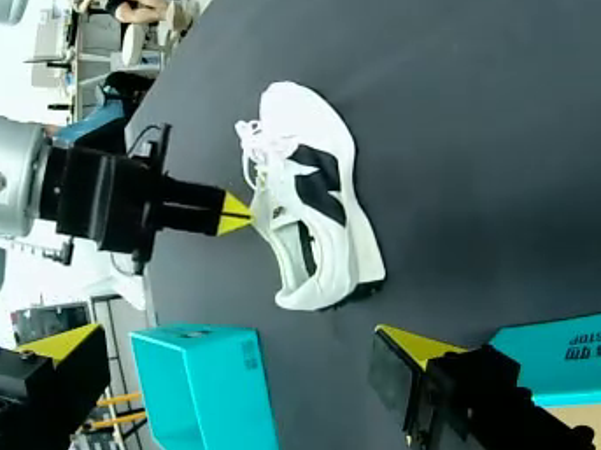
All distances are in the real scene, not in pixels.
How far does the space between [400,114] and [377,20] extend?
0.118m

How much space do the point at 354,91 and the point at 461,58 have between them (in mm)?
145

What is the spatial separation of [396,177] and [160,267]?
2.567 feet

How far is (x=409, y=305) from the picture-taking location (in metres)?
0.395

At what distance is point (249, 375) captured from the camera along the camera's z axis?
1.961 ft

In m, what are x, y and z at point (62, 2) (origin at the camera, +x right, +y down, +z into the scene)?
(-2.421, -2.324, 2.750)

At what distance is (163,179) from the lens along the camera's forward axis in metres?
0.295

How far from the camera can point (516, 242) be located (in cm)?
29.9

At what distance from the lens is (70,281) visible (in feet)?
8.858

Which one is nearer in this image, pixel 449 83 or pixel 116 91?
pixel 449 83

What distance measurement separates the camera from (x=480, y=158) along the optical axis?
0.317 meters

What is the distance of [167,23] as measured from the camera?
7.815ft

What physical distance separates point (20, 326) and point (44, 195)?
2.794m

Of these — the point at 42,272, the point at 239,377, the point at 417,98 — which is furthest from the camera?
the point at 42,272

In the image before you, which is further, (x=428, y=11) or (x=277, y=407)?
(x=277, y=407)

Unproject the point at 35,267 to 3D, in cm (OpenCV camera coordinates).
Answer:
(-218.7, 40.7, 251.9)

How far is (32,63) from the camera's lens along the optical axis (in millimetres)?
2624
